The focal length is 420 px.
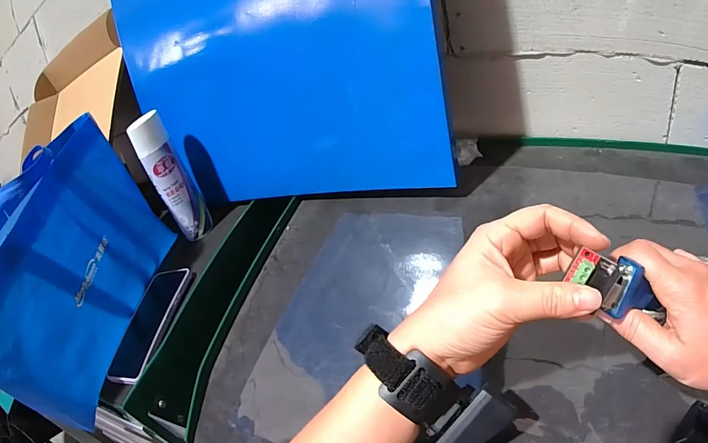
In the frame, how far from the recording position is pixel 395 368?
225mm

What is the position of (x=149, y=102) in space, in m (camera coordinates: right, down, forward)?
(-0.338, -0.194, 0.590)

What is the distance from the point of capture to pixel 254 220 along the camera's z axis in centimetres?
59.2

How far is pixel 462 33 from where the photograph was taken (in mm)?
487

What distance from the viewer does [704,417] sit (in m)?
0.170

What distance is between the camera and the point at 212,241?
58.3cm

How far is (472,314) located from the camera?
20.9 centimetres

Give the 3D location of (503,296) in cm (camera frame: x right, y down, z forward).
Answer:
(7.7, 3.9, 20.3)

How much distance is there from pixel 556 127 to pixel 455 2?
22.2 cm

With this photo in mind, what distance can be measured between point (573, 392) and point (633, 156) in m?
0.371

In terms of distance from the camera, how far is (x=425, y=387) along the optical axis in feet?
0.710

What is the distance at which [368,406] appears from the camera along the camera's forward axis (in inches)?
8.91

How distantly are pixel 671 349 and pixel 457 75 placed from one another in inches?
17.66

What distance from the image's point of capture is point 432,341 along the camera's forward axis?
22.2cm

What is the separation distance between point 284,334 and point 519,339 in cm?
22.7

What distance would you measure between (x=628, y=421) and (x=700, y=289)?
0.120m

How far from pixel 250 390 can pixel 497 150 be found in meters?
0.426

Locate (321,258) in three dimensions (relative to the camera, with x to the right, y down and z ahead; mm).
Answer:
(-37, 41, 471)
